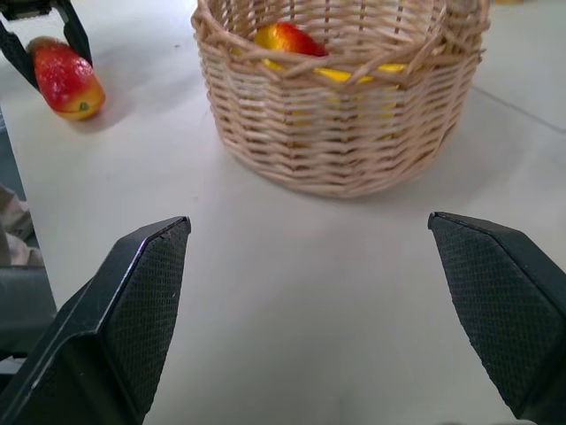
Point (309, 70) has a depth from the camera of 172 millimetres.
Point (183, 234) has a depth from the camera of 98 millimetres.
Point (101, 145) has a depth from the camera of 310 millimetres.
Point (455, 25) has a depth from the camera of 189 millimetres.
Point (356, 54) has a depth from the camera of 338 millimetres.
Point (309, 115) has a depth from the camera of 193 millimetres.
